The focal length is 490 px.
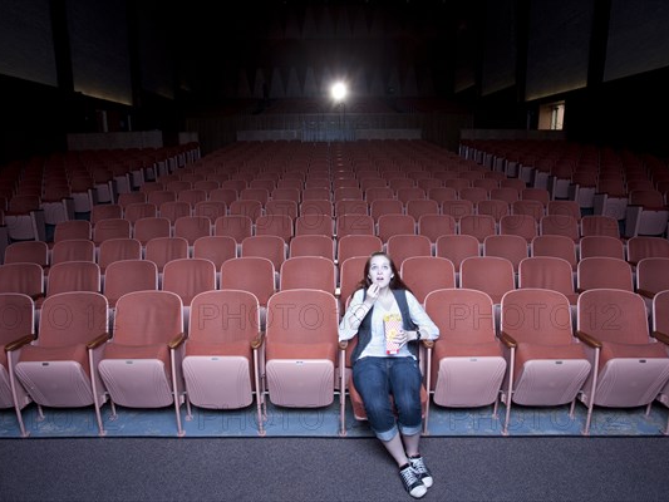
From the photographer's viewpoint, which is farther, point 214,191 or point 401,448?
point 214,191

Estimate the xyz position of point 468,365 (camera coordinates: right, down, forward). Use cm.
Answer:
(67, 57, 244)

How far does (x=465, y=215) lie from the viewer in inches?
197

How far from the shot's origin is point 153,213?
17.0 feet

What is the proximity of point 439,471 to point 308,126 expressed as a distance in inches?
619

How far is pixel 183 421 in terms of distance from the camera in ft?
8.71

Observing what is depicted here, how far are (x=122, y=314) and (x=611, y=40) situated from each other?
36.9 ft

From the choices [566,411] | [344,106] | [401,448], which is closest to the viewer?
[401,448]

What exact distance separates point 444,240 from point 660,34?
7.63 m

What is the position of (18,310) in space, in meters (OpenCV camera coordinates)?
(-1.89, 0.36, 2.86)

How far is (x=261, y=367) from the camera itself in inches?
105

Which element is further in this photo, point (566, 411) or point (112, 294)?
point (112, 294)

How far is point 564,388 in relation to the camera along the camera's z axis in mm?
2525

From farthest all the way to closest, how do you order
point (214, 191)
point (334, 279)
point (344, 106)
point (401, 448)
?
1. point (344, 106)
2. point (214, 191)
3. point (334, 279)
4. point (401, 448)

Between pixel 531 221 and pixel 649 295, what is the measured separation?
1.52 metres

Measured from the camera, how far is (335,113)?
1779cm

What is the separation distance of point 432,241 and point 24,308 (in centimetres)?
325

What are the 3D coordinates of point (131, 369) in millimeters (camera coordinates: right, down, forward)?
(-1019, 594, 2411)

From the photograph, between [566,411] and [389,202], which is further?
[389,202]

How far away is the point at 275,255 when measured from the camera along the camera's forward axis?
12.7ft

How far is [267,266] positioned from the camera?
11.1 feet

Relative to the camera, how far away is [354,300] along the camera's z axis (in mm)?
2605

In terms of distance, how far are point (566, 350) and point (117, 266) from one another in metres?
2.89
